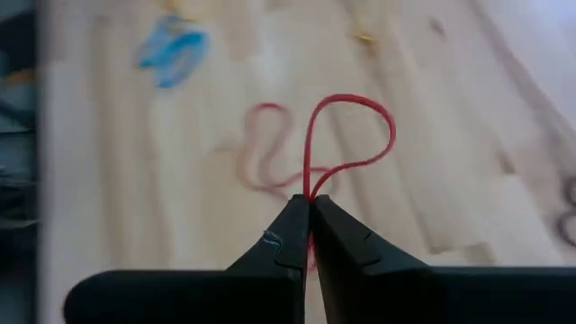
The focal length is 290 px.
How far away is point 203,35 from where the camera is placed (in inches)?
13.18

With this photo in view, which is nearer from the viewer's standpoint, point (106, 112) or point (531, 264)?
point (531, 264)

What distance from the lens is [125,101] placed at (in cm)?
33.2

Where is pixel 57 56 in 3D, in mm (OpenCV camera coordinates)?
(-295, -135, 372)

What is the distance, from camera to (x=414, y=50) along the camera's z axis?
0.279 m

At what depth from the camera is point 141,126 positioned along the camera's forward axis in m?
0.318

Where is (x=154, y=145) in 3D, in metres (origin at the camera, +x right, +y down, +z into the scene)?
(-0.139, -0.017, 0.309)

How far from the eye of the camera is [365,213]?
9.84 inches

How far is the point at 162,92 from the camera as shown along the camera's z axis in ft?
1.066

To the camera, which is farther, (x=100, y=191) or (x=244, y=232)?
(x=100, y=191)

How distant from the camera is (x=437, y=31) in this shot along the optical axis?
0.917 ft

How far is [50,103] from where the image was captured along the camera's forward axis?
35.2 cm

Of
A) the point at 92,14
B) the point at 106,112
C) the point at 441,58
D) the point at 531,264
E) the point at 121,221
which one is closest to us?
the point at 531,264

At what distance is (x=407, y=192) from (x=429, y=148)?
0.043 m

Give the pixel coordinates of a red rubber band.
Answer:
(346, 135)

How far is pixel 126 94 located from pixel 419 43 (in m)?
0.319

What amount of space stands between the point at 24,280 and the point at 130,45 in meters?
0.279

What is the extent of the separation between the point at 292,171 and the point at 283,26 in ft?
0.530
